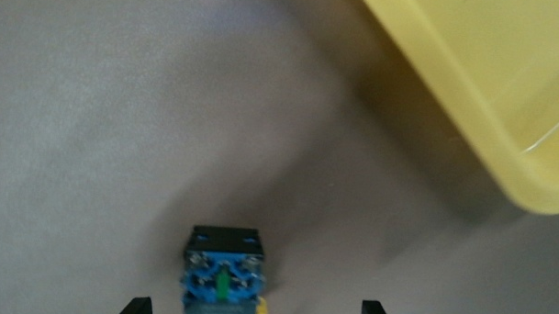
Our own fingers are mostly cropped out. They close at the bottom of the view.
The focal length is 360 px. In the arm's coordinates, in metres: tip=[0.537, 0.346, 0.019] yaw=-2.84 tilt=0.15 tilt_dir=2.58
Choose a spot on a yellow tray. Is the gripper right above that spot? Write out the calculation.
Yellow tray: pixel (482, 26)
Spot straight below the gripper: (260, 307)
Offset right in the image ≈ 0.108 m
Offset up in the image ≈ 0.127 m
Image right, in the arm's axes = (cos(yaw), sin(yaw)) = (cos(-2.84), sin(-2.84)) = (-0.955, -0.297)
Image up, in the arm's axes = (-sin(yaw), cos(yaw)) = (0.297, -0.955)
Move = offset right × image right + offset up × image up = 0.108 × (-0.955, -0.297) + 0.127 × (0.297, -0.955) = (-0.065, -0.153) m
Target = tip + move = (0.537, 0.346) + (-0.065, -0.153) = (0.472, 0.193) m
Length of the move = √((-0.065)² + (-0.153)²) = 0.166 m
Lined up (within 0.02 m)? 0.166 ≥ 0.02, so no
